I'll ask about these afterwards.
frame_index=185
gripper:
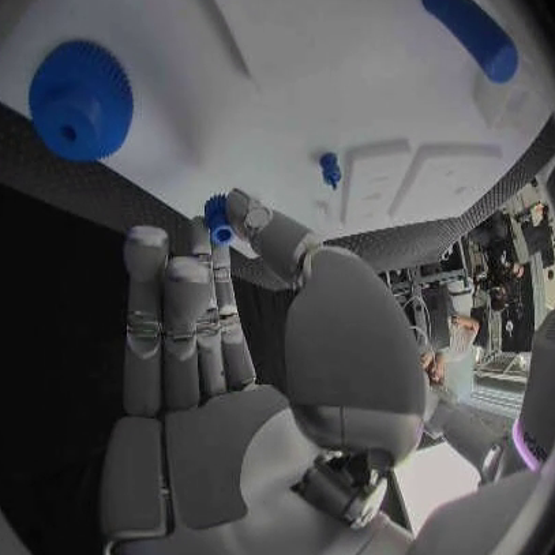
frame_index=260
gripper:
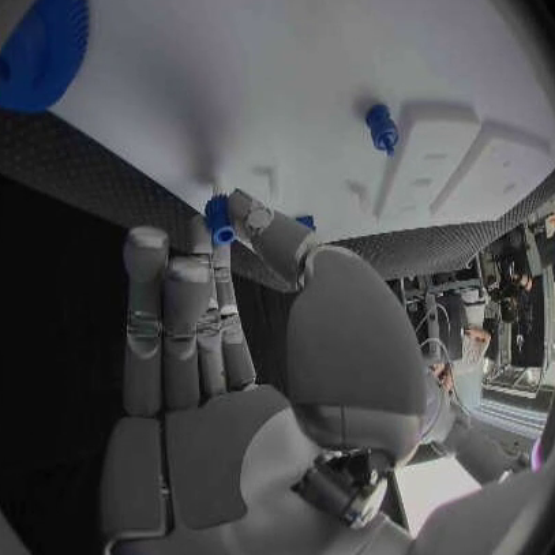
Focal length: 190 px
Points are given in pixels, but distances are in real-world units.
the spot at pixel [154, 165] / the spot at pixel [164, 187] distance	25 mm
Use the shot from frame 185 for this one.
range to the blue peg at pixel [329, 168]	125 mm
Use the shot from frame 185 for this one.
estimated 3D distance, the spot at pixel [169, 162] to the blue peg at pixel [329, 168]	117 mm
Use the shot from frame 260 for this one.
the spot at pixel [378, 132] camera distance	74 mm
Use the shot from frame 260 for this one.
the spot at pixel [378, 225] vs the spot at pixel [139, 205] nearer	The spot at pixel [139, 205]
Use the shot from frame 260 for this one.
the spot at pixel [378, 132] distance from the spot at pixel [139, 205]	184 mm
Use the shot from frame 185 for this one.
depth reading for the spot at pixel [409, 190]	164 mm
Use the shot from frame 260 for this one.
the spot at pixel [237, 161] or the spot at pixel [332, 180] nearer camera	The spot at pixel [237, 161]
